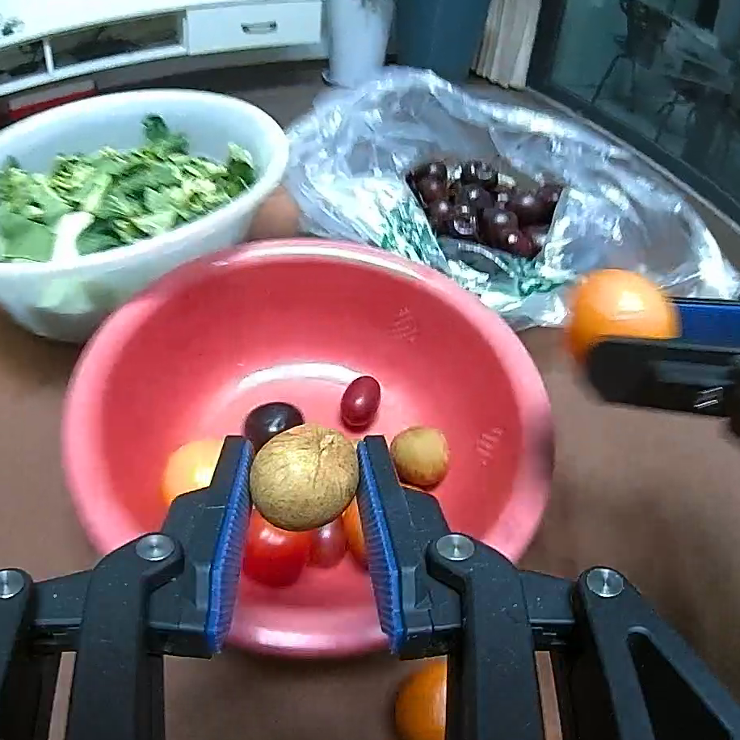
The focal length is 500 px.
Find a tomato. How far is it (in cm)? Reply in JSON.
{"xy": [275, 557], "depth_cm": 17.2}
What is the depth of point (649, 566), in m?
0.184
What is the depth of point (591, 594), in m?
0.062
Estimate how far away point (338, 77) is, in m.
1.938
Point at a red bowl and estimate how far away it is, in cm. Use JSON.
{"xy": [235, 330], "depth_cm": 25.6}
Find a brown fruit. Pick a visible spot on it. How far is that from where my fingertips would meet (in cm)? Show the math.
Where the fingertips would meet: at (301, 456), depth ≈ 13.1 cm
Brown fruit: at (307, 469), depth ≈ 10.4 cm
Ahead = object depth - fingertip depth = 10.4 - 13.1 = -2.7 cm
Right of the fingertips ≈ 0.1 cm
Down from the fingertips ≈ -0.4 cm
Total distance = √(ahead² + right² + down²) = √((-2.7)² + 0.1² + (-0.4)²) = 2.7 cm
